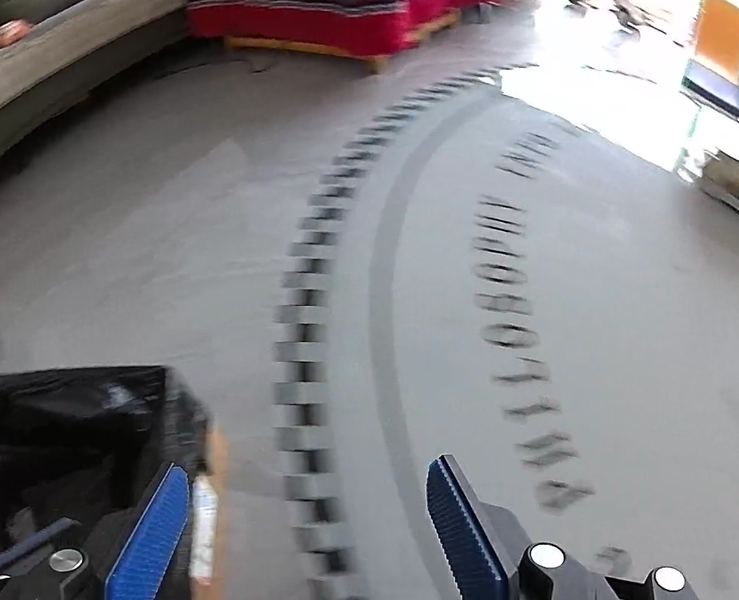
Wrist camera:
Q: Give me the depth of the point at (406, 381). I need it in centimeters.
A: 22.5 centimeters
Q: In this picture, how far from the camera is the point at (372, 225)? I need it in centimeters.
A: 29.5 centimeters
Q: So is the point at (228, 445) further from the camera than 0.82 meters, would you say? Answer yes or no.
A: No
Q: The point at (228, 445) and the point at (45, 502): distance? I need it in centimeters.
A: 29.8 centimeters
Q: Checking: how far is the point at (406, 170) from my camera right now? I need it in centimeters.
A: 33.1 centimeters
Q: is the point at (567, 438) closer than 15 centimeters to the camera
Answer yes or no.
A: No
